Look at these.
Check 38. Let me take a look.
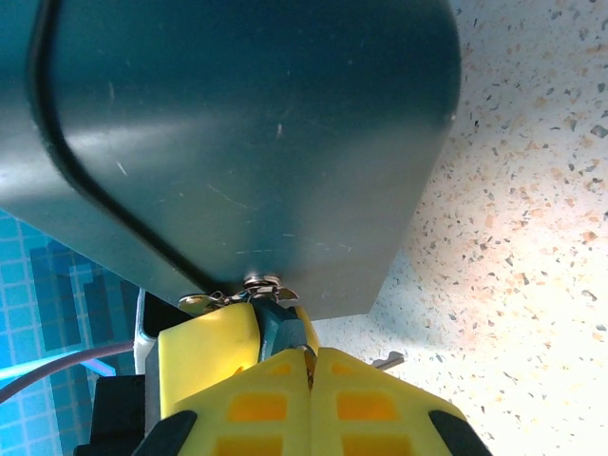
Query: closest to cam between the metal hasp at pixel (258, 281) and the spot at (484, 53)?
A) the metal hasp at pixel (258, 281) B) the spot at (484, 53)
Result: A) the metal hasp at pixel (258, 281)
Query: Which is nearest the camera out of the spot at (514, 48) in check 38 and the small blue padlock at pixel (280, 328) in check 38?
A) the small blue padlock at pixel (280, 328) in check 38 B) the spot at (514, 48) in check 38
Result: A) the small blue padlock at pixel (280, 328) in check 38
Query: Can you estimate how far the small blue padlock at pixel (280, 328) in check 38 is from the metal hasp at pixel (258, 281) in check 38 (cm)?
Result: 1.7cm
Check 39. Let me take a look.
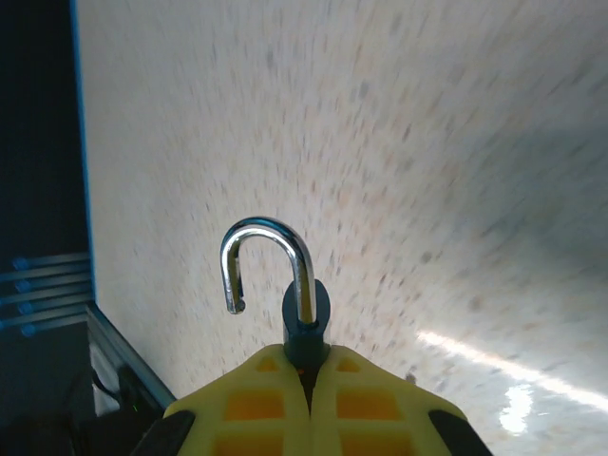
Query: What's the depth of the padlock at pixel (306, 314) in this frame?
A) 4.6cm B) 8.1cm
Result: B) 8.1cm
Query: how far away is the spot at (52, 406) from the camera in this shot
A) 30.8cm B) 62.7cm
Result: B) 62.7cm
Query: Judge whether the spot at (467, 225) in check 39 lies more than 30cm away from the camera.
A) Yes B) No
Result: B) No
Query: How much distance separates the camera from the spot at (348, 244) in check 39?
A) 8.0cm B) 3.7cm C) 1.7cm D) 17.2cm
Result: D) 17.2cm
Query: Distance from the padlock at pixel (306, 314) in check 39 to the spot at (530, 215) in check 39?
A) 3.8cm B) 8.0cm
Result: B) 8.0cm
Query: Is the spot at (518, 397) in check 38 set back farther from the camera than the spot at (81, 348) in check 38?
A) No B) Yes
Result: A) No
